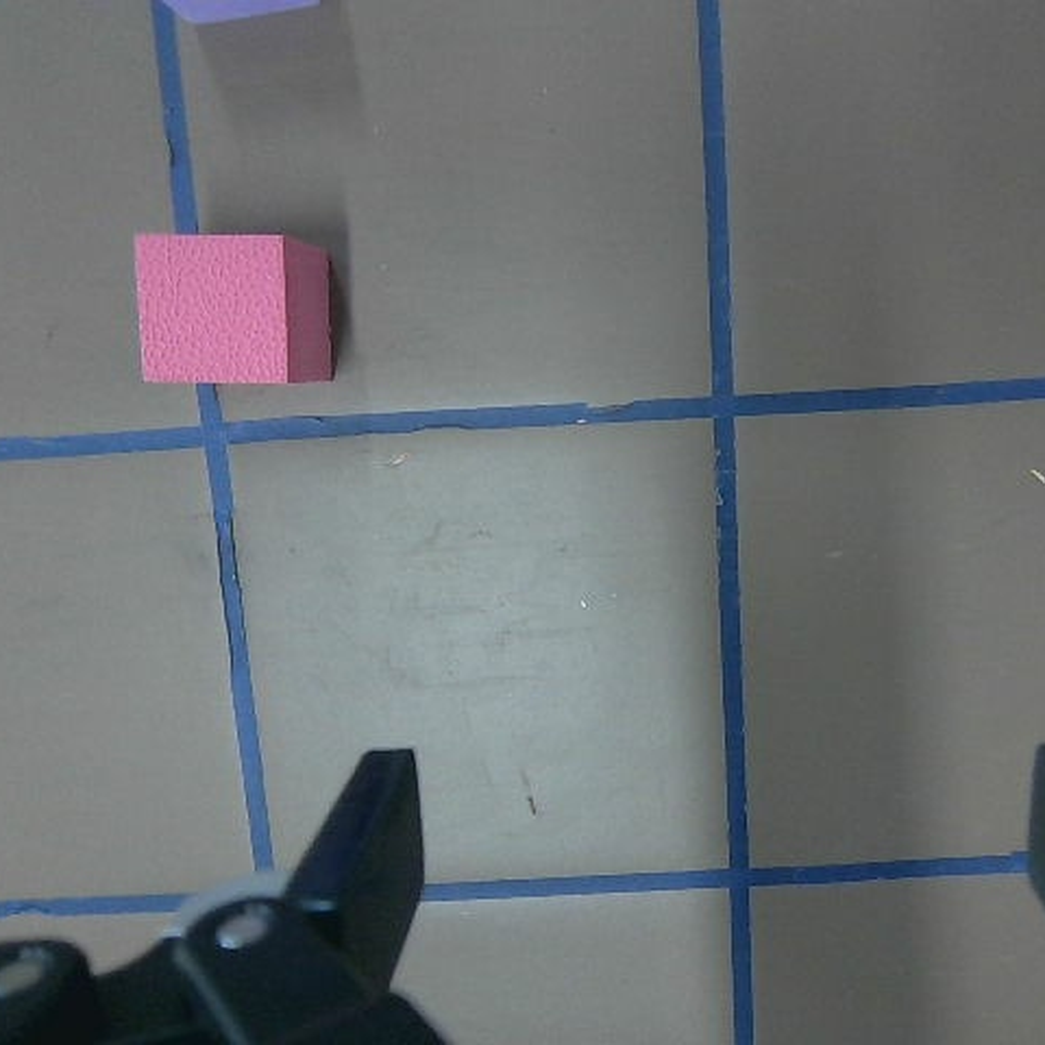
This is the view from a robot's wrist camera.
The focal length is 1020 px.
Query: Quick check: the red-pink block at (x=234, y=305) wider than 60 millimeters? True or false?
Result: True.
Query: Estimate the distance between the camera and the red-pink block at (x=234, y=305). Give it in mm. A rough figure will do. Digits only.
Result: 409
